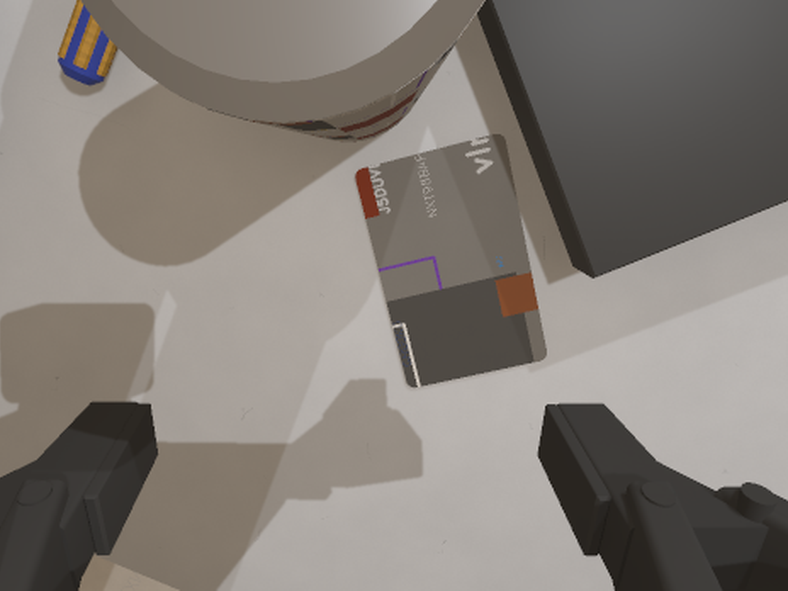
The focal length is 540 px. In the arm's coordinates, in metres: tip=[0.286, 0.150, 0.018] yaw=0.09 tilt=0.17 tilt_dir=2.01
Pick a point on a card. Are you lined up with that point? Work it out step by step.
Card: at (454, 260)
Where the gripper would land: (364, 300)
Error right in the image ≈ 0.033 m
Error up in the image ≈ 0.016 m
Image right, in the arm's axes = (cos(yaw), sin(yaw)) = (cos(0.09), sin(0.09)) = (0.996, 0.090)
Image up, in the arm's axes = (-sin(yaw), cos(yaw)) = (-0.090, 0.996)
Move = error right × image right + error up × image up = 0.033 × (0.996, 0.090) + 0.016 × (-0.090, 0.996) = (0.031, 0.019) m
Goal = tip + move = (0.286, 0.150) + (0.031, 0.019) = (0.317, 0.169) m
Length of the move = √(0.031² + 0.019²) = 0.036 m
Lined up (within 0.02 m)? 0.036 ≥ 0.02, so no
